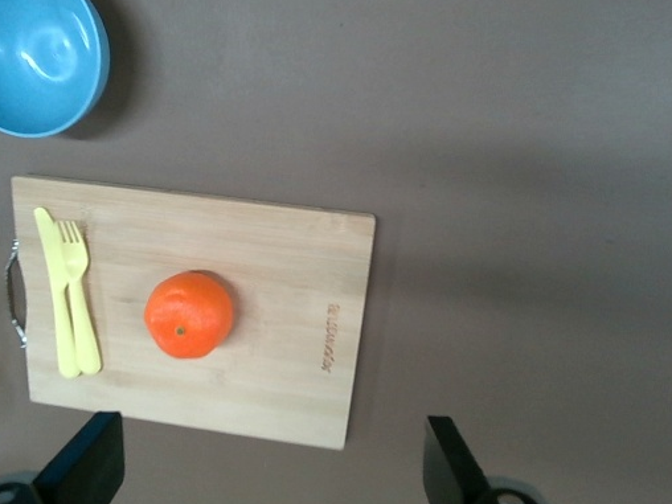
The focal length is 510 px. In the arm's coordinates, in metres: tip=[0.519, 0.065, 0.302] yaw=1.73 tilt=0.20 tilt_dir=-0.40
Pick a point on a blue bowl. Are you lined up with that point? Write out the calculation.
Blue bowl: at (19, 33)
Going straight down, the gripper lands at: (330, 236)
Error right in the image ≈ -0.254 m
Error up in the image ≈ 0.173 m
Image right, in the arm's axes = (cos(yaw), sin(yaw)) = (cos(1.73), sin(1.73)) = (-0.159, 0.987)
Image up, in the arm's axes = (-sin(yaw), cos(yaw)) = (-0.987, -0.159)
Move = error right · image right + error up · image up = -0.254 · (-0.159, 0.987) + 0.173 · (-0.987, -0.159) = (-0.130, -0.278) m
New position = tip + move = (0.519, 0.065) + (-0.130, -0.278) = (0.389, -0.213) m
Distance to move = √((-0.130)² + (-0.278)²) = 0.307 m
Lined up (within 0.02 m)? 0.307 ≥ 0.02, so no
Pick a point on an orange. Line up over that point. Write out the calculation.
Orange: at (189, 307)
Going straight down, the gripper lands at: (330, 236)
Error right in the image ≈ -0.113 m
Error up in the image ≈ -0.050 m
Image right, in the arm's axes = (cos(yaw), sin(yaw)) = (cos(1.73), sin(1.73)) = (-0.159, 0.987)
Image up, in the arm's axes = (-sin(yaw), cos(yaw)) = (-0.987, -0.159)
Move = error right · image right + error up · image up = -0.113 · (-0.159, 0.987) + (-0.050) · (-0.987, -0.159) = (0.067, -0.104) m
New position = tip + move = (0.519, 0.065) + (0.067, -0.104) = (0.586, -0.039) m
Distance to move = √(0.067² + (-0.104)²) = 0.124 m
Already lined up (within 0.02 m)? 0.124 ≥ 0.02, so no
